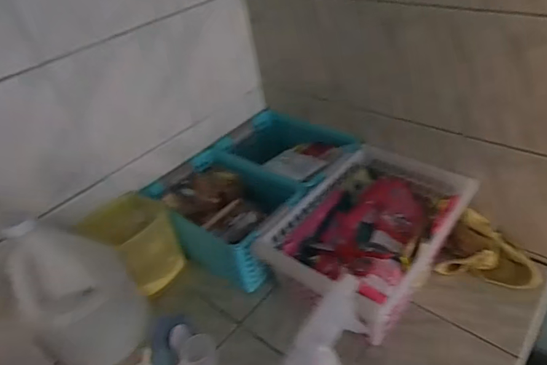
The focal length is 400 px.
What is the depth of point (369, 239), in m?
0.657
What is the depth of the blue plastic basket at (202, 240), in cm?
78.5
